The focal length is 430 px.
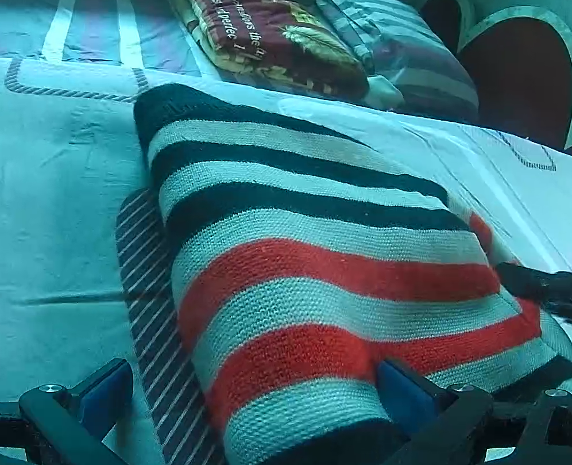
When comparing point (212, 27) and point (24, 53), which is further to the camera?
point (212, 27)

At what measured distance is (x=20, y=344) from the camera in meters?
0.132

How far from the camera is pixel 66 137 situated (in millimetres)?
216

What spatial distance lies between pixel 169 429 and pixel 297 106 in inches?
11.17

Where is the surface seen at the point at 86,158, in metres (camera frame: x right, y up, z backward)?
(-0.106, 0.041, -0.212)

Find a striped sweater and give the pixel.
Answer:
[313, 234]

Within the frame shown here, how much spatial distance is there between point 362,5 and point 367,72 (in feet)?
1.142

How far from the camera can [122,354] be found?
0.150m

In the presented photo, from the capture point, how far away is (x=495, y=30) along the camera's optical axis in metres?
1.491

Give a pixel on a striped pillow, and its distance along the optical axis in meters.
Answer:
(399,44), 1.287 meters

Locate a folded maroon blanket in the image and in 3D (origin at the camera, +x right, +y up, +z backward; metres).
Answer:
[273, 33], at (-0.027, 0.550, -1.096)

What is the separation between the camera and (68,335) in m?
0.145

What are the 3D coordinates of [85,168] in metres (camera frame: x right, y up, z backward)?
(-0.104, 0.035, -0.206)

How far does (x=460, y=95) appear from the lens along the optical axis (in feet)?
4.509

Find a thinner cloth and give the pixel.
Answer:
(317,296)

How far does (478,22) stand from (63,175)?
1.926m

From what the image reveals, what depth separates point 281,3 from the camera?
1.300m

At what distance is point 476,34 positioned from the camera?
1.578 meters

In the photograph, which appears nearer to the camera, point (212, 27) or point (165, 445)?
point (165, 445)

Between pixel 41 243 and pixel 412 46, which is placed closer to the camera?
pixel 41 243

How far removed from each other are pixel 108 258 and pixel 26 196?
0.054 m
